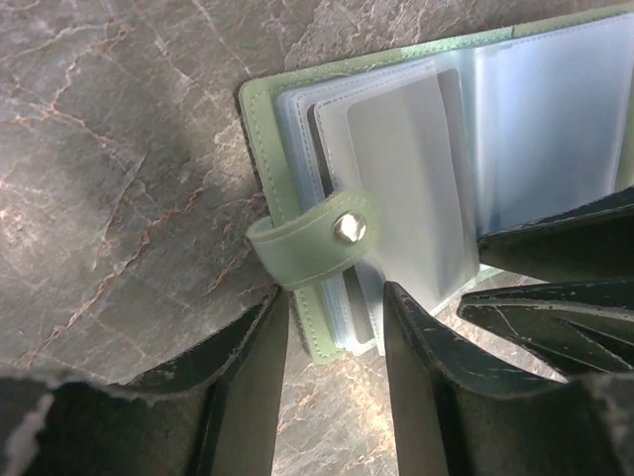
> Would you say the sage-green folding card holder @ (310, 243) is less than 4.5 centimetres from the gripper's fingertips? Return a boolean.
true
